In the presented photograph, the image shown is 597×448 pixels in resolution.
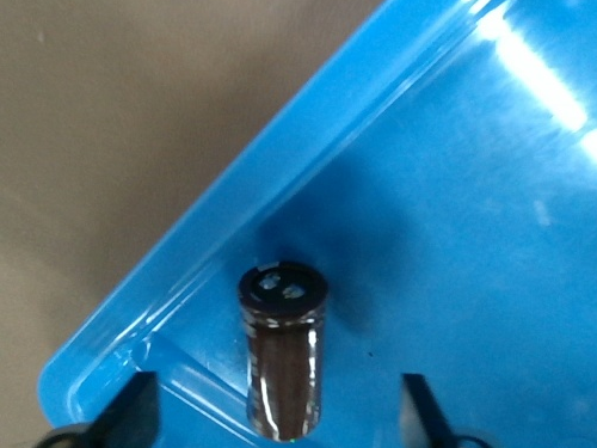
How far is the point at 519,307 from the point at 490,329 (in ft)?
0.04

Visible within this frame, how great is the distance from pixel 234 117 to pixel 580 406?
17.5 cm

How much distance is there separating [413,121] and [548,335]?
3.84 inches

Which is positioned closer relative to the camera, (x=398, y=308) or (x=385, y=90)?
(x=385, y=90)

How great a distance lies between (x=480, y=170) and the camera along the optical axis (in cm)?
13.8

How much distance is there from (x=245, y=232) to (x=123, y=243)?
6.4 cm

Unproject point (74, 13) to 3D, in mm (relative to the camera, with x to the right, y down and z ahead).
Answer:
(-64, -60, 133)

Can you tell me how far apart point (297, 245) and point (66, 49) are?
0.09 meters

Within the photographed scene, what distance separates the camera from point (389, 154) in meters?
0.14

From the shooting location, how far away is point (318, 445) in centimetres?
21.2

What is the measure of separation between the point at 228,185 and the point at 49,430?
0.19m

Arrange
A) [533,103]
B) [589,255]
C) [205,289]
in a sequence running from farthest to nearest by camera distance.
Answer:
1. [205,289]
2. [589,255]
3. [533,103]

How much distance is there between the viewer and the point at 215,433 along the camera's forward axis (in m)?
0.20

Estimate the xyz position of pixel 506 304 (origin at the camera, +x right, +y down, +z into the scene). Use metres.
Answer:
(0.074, 0.028, 0.162)

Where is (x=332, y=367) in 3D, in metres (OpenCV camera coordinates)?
(0.014, 0.058, 0.186)

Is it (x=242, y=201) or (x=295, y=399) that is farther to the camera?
(x=295, y=399)

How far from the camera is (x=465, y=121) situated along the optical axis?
0.431 ft

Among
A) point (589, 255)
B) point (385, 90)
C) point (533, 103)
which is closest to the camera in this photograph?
point (385, 90)

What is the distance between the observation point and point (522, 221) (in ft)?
0.47

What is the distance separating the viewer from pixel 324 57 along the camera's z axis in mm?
131

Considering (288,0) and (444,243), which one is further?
(444,243)

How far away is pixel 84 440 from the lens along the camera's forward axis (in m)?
0.11

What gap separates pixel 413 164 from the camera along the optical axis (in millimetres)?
139
